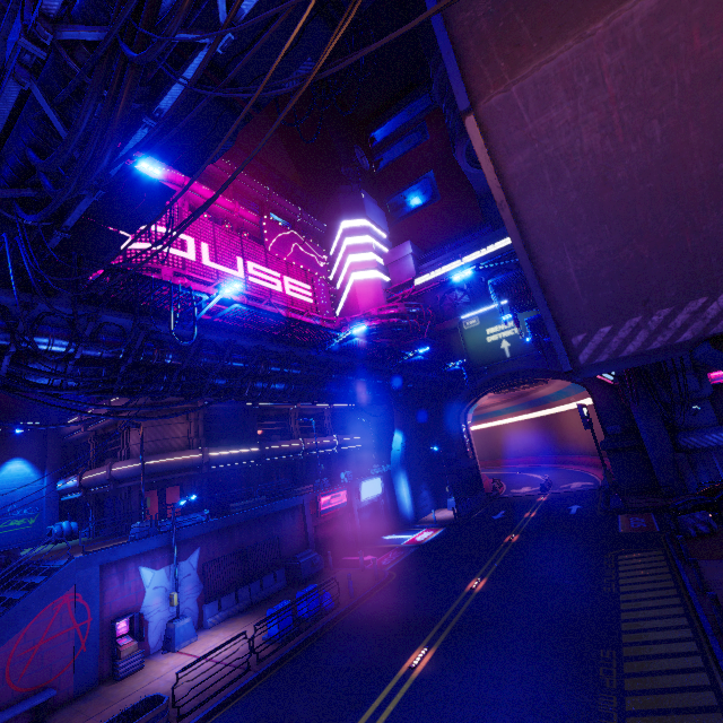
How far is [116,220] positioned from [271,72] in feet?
58.5

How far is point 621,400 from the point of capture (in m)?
29.8

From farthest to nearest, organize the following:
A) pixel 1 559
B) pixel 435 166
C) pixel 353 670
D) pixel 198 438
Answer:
pixel 435 166 → pixel 198 438 → pixel 1 559 → pixel 353 670

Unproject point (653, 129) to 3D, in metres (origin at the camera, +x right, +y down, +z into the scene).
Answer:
(3.77, -3.00, 4.66)

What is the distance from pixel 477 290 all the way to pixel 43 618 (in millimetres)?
40757

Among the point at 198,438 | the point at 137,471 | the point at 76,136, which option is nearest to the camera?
the point at 76,136

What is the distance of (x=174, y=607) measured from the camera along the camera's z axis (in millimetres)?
16734

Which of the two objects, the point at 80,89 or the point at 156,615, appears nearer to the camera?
the point at 80,89

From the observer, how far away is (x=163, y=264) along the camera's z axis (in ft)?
86.2

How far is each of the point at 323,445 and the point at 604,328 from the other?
31636mm

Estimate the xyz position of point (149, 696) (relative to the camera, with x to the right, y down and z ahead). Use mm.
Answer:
(-6267, 9910, 10695)

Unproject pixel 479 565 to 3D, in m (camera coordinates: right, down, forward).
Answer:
(6.33, 10.93, 19.38)

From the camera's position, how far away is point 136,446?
2478cm

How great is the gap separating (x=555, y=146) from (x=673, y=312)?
3.37 metres

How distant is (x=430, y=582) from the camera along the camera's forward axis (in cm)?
1827

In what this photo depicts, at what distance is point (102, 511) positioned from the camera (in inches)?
1045

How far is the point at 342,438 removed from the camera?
38.4 m

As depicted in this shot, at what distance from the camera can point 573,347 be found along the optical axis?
266 inches

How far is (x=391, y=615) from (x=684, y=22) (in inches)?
737

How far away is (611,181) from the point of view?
5.11 meters

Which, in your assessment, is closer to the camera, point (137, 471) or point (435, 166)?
point (137, 471)

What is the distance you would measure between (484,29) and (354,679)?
16.2m

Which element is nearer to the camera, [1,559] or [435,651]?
[435,651]
